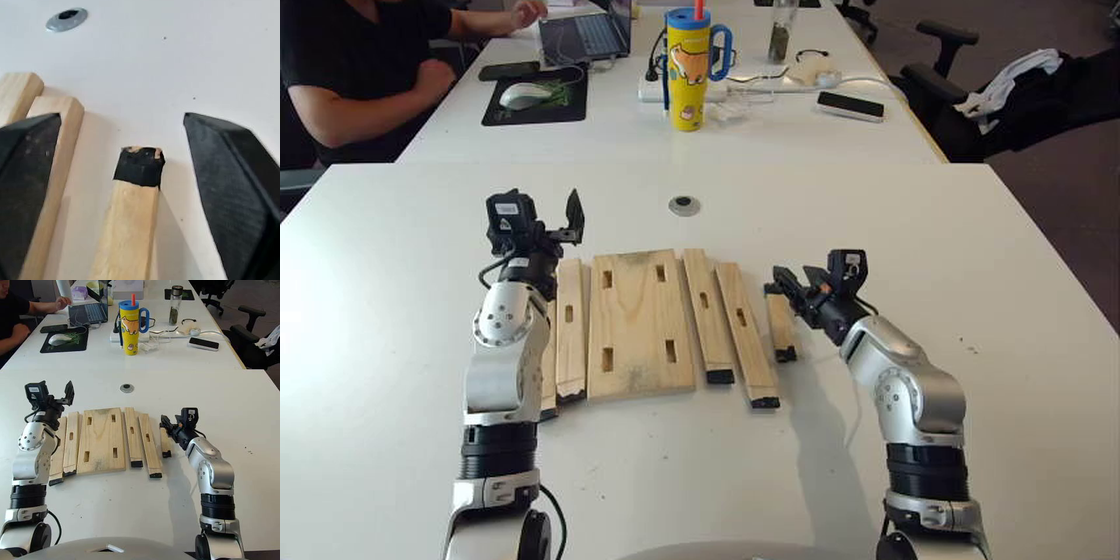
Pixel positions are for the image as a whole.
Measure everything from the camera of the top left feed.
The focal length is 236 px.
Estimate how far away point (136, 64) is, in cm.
21.1
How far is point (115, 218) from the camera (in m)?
0.115
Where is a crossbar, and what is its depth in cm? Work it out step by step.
Location: (136, 225)
Edge pixels: (106, 215), (155, 222)
Size in the image = sqrt((155 - 106)^2 + (222 - 215)^2) = 49 px
Physical size: about 2.4 cm
Depth = focal length * physical size / size in the image = 236 * 2.4 / 49 = 11.6 cm
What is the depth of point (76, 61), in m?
0.237
